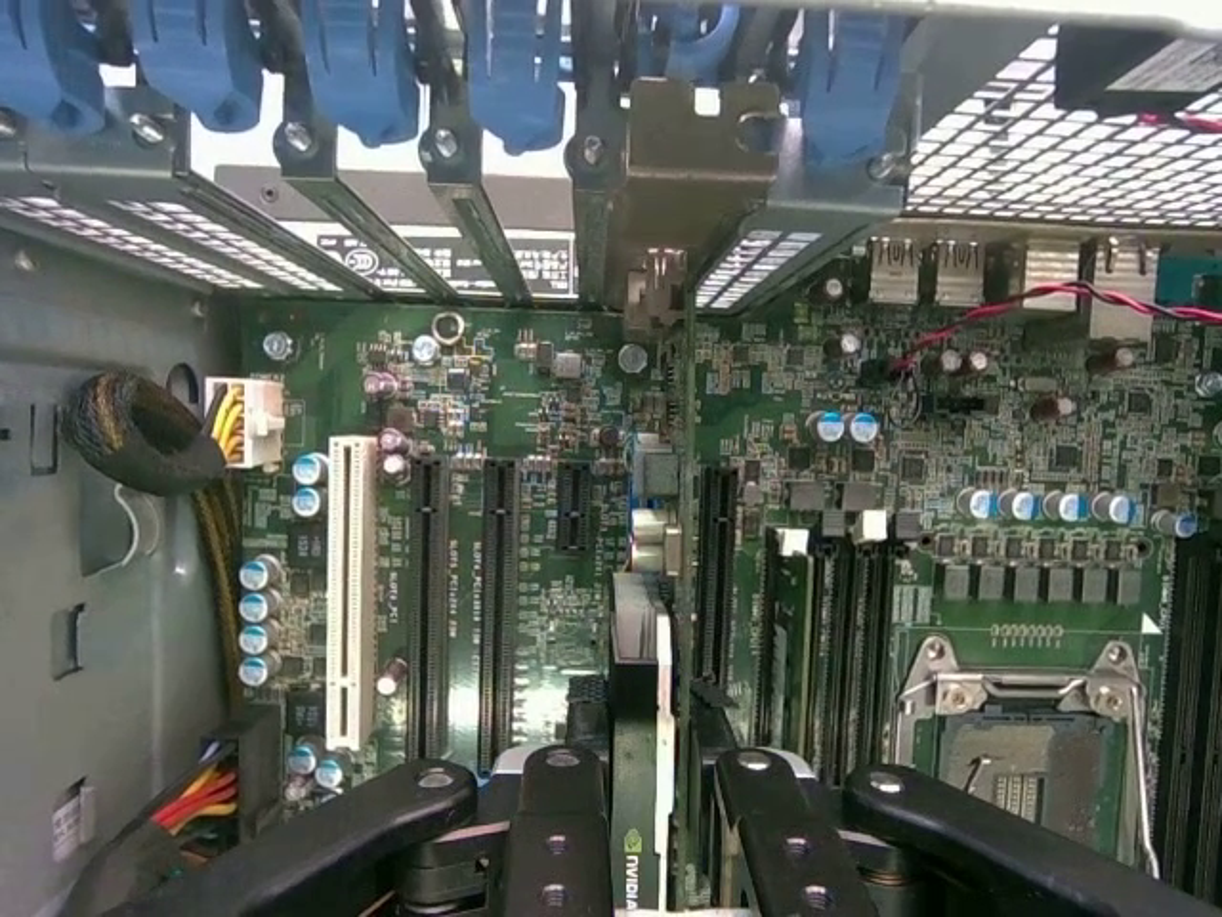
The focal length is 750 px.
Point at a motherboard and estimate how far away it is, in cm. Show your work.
Location: (923, 545)
Edges: (244, 514), (1174, 575)
Size in the image = √((1174 - 244)² + (575 - 514)²) = 932 px
True size ≈ 27.2 cm
Distance from the camera = focal length × true size / size in the image = 750 × 27.2 / 932 = 21.9 cm
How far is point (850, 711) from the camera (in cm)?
22.0
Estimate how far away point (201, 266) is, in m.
0.168
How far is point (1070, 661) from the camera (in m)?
0.222
